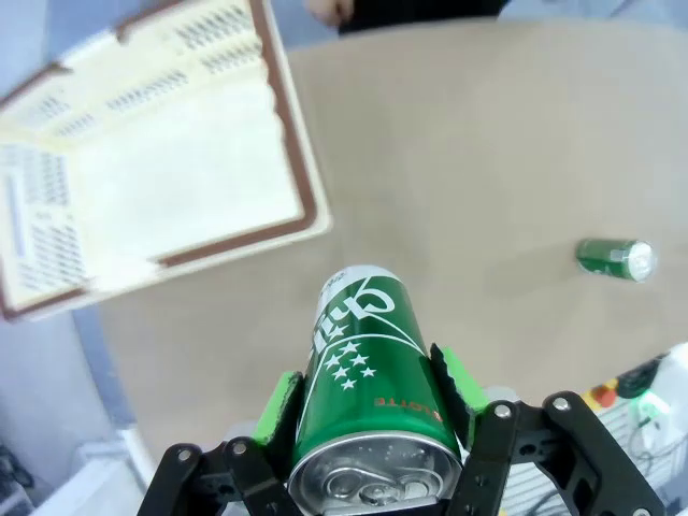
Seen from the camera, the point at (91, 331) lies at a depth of 150.1 cm.
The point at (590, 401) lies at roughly 60.3 cm from the camera.
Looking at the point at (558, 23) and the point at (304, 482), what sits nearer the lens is the point at (304, 482).
